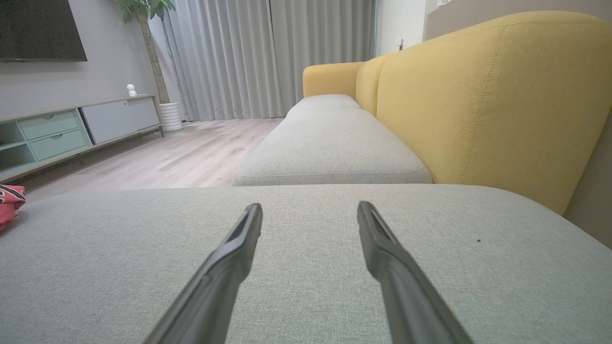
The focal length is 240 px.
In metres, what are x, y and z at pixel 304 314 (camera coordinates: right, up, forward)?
(-0.002, -0.108, 0.206)

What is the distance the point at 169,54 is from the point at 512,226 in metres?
4.45

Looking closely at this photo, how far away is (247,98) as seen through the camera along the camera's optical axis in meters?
3.68

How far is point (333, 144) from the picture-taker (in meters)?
0.74

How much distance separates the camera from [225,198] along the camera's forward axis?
419mm

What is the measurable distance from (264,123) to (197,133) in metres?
0.89

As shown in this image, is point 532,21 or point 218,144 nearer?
point 532,21

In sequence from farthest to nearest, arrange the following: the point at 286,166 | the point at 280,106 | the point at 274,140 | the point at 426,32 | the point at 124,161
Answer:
the point at 280,106
the point at 124,161
the point at 426,32
the point at 274,140
the point at 286,166

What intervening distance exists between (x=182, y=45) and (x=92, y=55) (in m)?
1.42

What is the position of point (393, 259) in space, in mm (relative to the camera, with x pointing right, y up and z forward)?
(28, -22, 76)

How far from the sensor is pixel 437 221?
31.9 cm

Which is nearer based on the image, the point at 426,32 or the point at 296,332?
the point at 296,332

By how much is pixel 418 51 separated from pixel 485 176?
0.60 meters

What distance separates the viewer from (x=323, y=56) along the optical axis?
3.38m

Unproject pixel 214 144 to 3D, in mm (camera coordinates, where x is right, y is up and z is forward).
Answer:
(-930, 471, 2375)

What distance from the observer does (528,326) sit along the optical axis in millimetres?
182

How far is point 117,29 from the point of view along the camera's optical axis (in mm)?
2576

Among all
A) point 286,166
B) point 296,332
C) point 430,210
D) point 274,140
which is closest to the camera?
point 296,332

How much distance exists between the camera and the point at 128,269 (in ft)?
0.87

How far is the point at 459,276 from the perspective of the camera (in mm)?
232

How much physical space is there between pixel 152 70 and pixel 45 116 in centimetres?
183.1

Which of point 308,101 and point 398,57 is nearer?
point 398,57

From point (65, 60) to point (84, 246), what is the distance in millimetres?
2793
